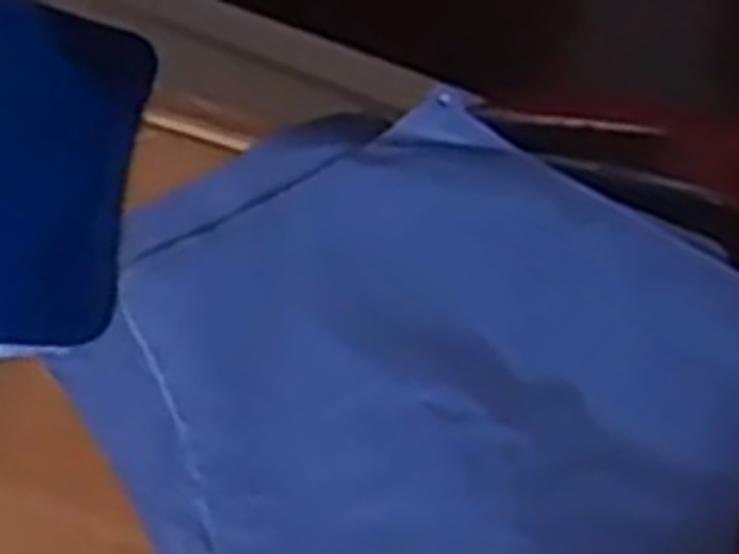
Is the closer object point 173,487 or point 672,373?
point 173,487

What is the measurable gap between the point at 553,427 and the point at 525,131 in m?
0.317

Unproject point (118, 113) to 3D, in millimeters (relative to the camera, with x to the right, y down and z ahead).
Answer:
(-106, -69, 619)

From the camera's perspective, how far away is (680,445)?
55.2 cm

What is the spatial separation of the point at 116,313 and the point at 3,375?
4.9 centimetres

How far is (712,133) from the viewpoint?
886mm

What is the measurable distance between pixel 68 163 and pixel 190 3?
0.663 m

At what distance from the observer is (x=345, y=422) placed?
54.2 centimetres

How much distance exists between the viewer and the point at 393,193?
1.981 feet

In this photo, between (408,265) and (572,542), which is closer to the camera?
(572,542)

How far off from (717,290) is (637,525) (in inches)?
4.36

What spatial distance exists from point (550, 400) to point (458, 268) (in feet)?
0.213

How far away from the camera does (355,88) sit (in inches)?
49.13

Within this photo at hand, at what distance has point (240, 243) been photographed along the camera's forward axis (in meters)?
0.575

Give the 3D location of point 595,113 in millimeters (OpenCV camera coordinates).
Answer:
(128, -94, 878)

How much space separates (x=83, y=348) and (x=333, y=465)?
101mm

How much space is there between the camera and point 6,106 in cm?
61.9

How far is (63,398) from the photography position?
1.728 ft

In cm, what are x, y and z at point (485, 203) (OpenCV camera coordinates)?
(4.6, -3.0, 60.9)

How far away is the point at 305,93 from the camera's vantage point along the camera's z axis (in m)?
1.241
